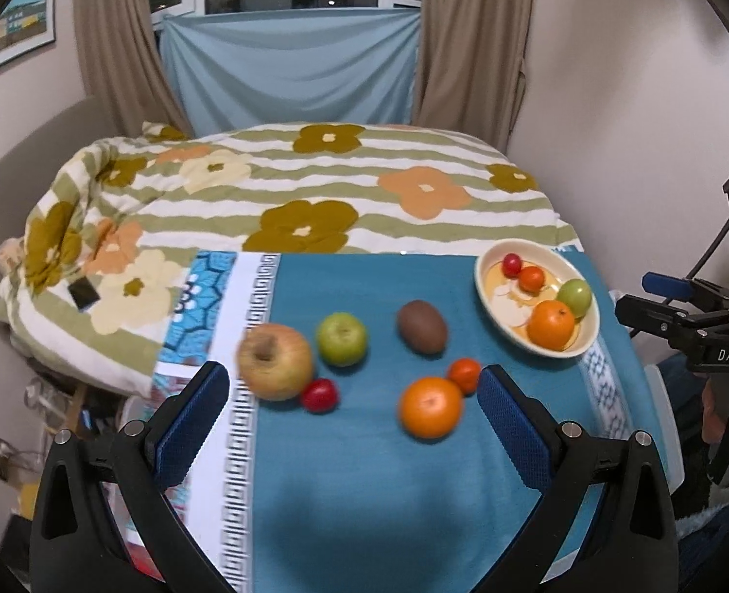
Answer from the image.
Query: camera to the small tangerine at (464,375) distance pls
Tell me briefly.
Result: Depth: 27.6 centimetres.
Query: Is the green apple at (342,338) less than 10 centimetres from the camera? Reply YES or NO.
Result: NO
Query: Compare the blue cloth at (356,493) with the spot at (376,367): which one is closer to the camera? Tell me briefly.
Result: That's the blue cloth at (356,493).
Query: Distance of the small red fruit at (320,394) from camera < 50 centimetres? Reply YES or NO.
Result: YES
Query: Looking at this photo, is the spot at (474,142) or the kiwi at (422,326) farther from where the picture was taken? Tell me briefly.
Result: Looks like the spot at (474,142).
